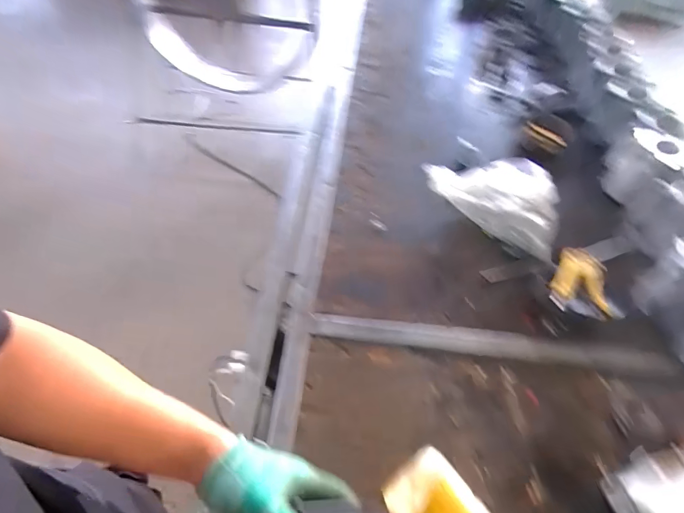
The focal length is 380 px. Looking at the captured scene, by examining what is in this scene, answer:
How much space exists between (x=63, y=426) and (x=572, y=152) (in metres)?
1.28

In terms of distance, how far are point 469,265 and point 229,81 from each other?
1.68m

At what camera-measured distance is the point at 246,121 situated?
6.431ft

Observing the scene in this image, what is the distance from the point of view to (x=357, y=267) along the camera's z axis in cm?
78.7

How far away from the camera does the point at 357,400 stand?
59.8 centimetres

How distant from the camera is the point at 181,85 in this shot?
1.93 m

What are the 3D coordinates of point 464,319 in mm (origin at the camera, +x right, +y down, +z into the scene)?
(224, 115, 689)

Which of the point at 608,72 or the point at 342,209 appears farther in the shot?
the point at 608,72

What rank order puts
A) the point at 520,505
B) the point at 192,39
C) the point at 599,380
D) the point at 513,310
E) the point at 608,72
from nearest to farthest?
the point at 520,505 → the point at 599,380 → the point at 513,310 → the point at 608,72 → the point at 192,39

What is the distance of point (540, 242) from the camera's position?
0.82 m

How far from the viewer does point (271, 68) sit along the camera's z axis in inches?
84.17

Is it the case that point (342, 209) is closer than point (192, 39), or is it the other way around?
point (342, 209)

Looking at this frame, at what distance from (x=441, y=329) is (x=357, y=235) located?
0.26 m

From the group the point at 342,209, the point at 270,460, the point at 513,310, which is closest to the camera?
the point at 270,460

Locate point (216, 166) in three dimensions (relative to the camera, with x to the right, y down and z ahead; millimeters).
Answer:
(-659, -474, 1984)

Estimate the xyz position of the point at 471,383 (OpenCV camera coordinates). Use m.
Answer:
(0.216, 0.211, 0.630)

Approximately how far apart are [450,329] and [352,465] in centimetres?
28.2

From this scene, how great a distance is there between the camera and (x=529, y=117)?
1.06 meters

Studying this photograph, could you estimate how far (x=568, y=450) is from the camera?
22.43 inches

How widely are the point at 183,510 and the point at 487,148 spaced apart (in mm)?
1324

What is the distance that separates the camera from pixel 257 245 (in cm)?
184.6

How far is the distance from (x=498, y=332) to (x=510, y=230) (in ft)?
0.82

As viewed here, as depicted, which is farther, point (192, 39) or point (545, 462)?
point (192, 39)
